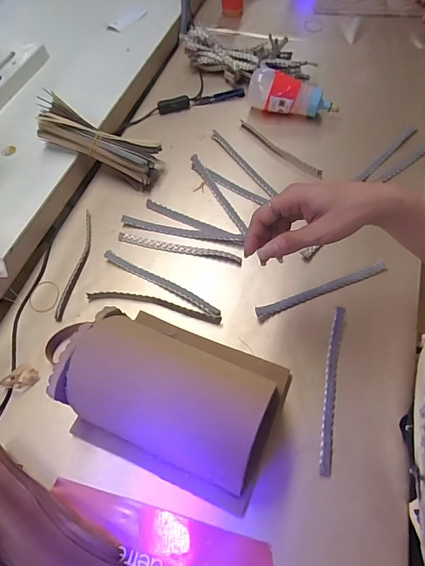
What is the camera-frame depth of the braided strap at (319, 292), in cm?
50.3
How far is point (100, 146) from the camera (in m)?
0.595
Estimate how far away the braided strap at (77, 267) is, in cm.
55.5
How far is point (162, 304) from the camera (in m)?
0.500
